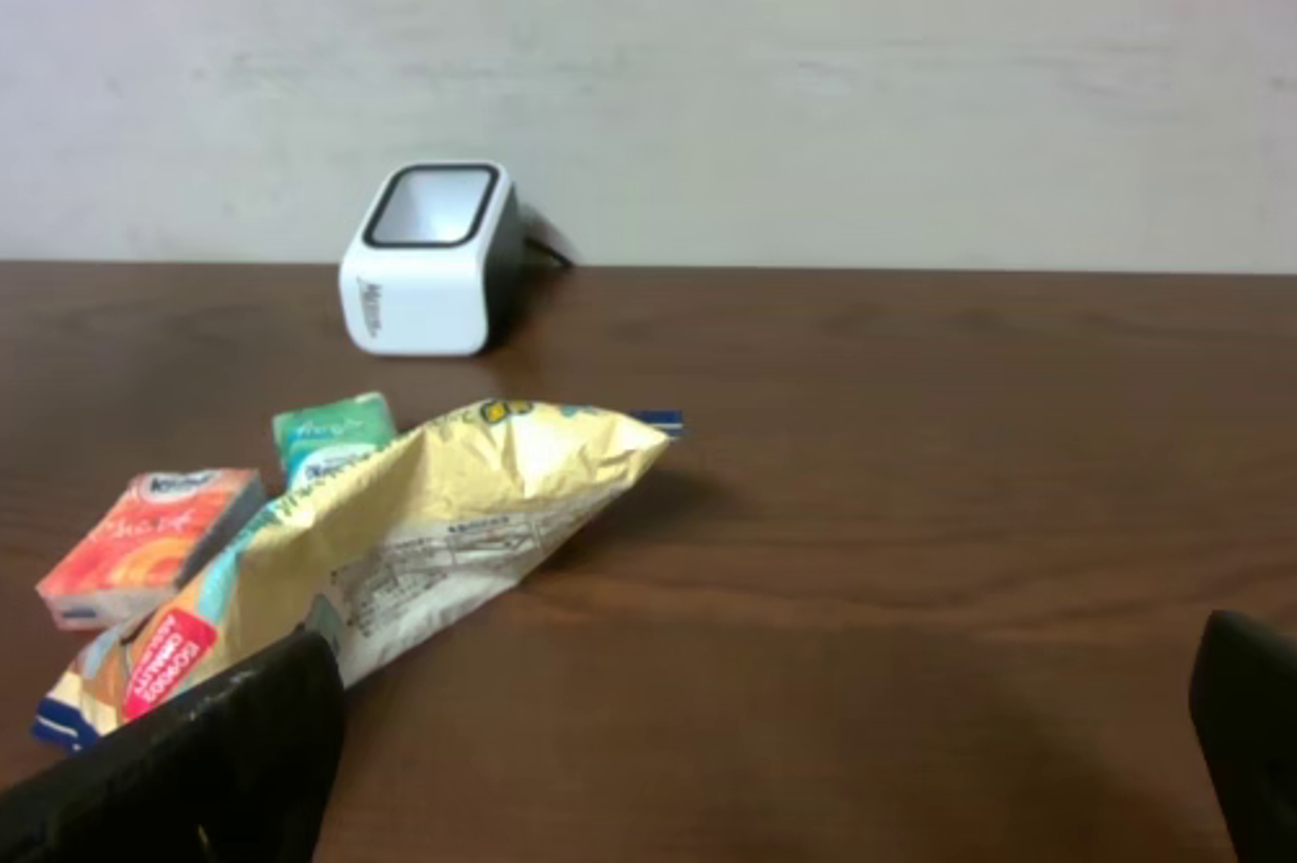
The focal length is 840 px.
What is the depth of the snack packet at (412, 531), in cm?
27.5
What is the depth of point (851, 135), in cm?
56.3
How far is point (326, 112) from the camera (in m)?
0.584
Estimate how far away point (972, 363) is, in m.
0.484
